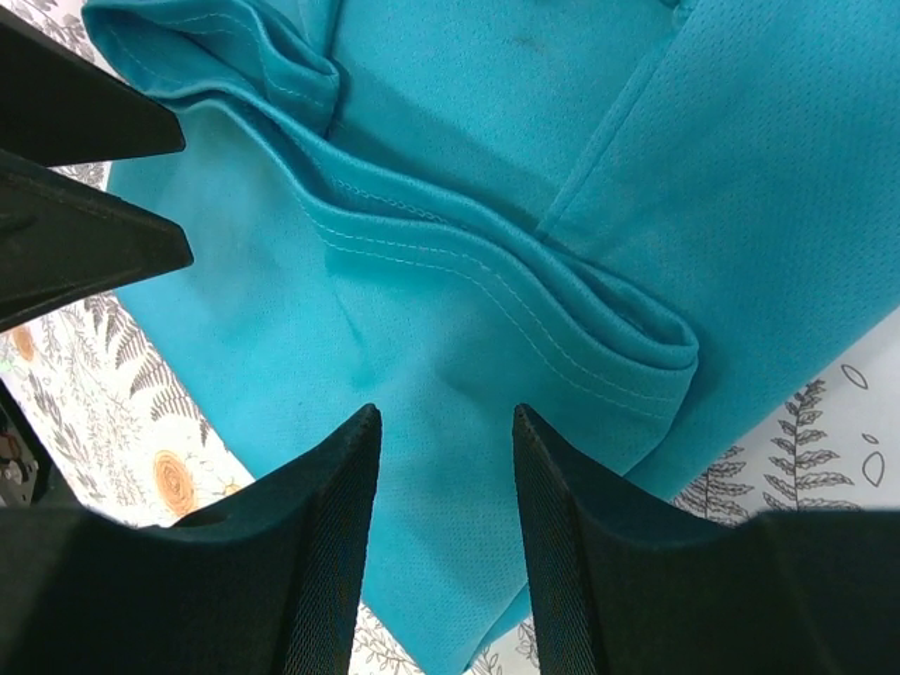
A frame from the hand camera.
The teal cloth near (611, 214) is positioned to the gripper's right.
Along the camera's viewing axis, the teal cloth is 5.4 inches out.
